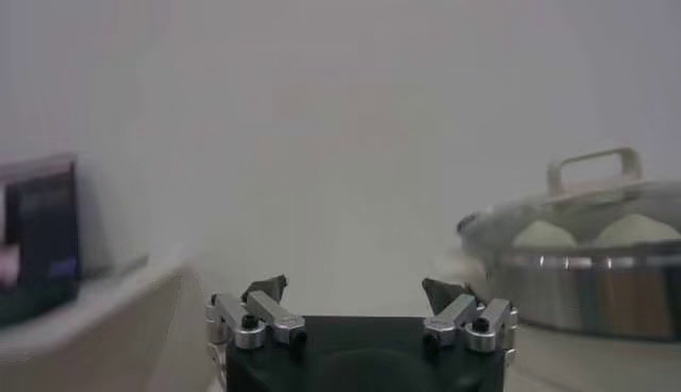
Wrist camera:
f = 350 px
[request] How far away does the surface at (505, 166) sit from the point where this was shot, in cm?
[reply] 72.0 centimeters
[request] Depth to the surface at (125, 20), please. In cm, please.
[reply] 72.3 centimeters
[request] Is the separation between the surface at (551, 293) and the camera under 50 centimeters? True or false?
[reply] true
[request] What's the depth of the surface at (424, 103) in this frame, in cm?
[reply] 71.7 centimeters
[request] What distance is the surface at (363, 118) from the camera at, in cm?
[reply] 72.1 centimeters
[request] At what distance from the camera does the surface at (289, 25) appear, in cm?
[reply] 71.4 centimeters
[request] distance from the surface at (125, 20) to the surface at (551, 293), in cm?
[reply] 88.6 centimeters
